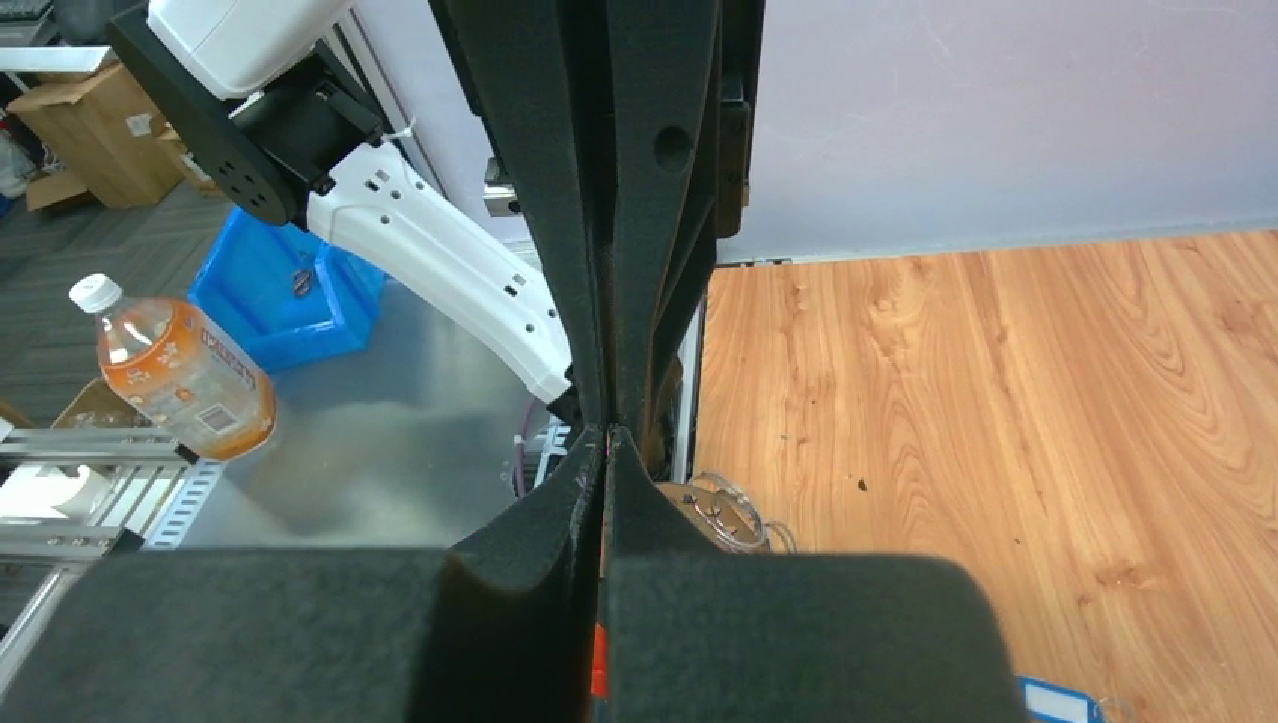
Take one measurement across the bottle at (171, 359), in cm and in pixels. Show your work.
Physical size ≈ 9.7 cm
Opposite edges: (134, 407), (206, 316)
Apparent size = √((206 - 134)² + (407 - 316)²) = 116 px
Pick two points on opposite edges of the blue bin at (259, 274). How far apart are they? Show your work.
Physical size ≈ 19.0 cm
Opposite edges: (206, 261), (366, 341)
Apparent size = √((366 - 206)² + (341 - 261)²) = 179 px
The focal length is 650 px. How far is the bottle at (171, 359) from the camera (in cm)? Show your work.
Distance from the camera = focal length · physical size / apparent size = 650 · 9.7 / 116 = 54.4 cm
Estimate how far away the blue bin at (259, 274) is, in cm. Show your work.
Distance from the camera = focal length · physical size / apparent size = 650 · 19.0 / 179 = 69.0 cm
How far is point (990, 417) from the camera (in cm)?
50.2
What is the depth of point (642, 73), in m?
0.126
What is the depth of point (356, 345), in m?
0.700
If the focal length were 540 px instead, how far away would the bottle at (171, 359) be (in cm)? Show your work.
Distance from the camera = focal length · physical size / apparent size = 540 · 9.7 / 116 = 45.2 cm
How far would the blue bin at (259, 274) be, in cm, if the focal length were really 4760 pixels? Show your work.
Distance from the camera = focal length · physical size / apparent size = 4760 · 19.0 / 179 = 505.3 cm
